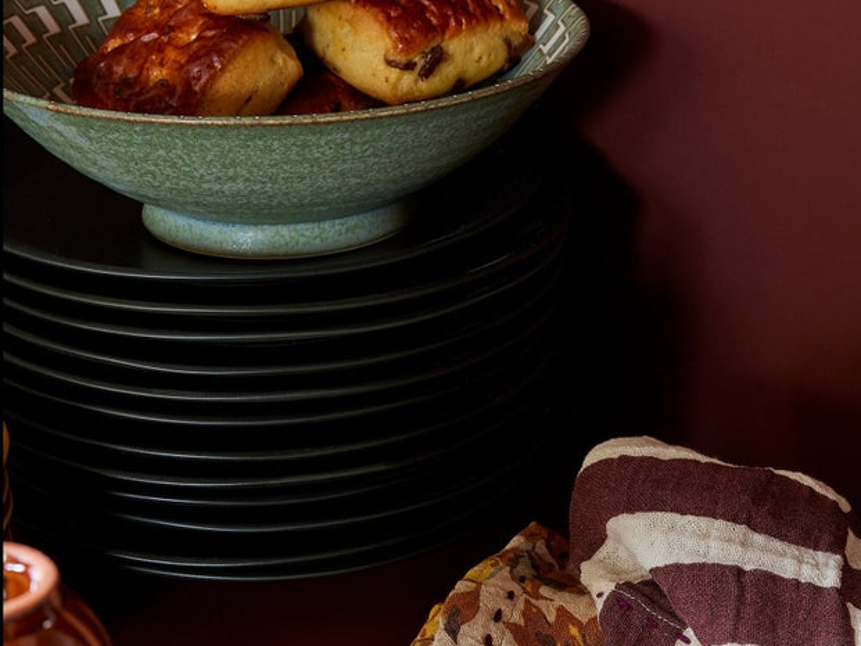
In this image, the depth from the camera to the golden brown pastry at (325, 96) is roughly 830 mm.
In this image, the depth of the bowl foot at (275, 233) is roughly 846 mm.
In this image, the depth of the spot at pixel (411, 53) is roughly 804 mm.
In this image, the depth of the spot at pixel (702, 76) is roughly 919 mm.
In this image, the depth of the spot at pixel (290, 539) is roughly 844 mm.
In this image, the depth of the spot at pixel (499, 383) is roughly 881 mm.
